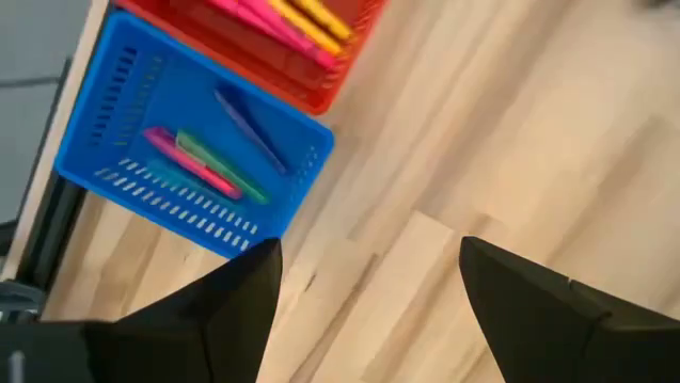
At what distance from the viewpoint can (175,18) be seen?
22.8 centimetres

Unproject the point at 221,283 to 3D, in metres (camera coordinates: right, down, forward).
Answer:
(-0.025, 0.019, 0.073)

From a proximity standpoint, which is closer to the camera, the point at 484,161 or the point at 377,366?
the point at 484,161

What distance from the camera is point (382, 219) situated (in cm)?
29.8

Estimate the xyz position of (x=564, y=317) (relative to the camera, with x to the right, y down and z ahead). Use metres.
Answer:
(0.042, 0.024, 0.064)

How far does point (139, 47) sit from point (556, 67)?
0.31 m

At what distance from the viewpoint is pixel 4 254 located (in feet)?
1.00

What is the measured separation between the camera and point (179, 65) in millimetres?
259

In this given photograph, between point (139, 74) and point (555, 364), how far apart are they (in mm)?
278

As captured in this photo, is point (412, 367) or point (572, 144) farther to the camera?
point (412, 367)

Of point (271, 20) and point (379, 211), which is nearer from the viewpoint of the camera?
point (271, 20)

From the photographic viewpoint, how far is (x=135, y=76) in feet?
0.78

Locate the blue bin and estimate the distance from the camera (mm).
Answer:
(192, 160), 267 mm

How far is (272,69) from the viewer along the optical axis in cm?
25.1

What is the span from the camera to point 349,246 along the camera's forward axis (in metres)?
0.30

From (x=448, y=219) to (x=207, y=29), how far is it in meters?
0.24

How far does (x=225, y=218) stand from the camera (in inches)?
10.59

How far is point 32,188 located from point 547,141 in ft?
1.37
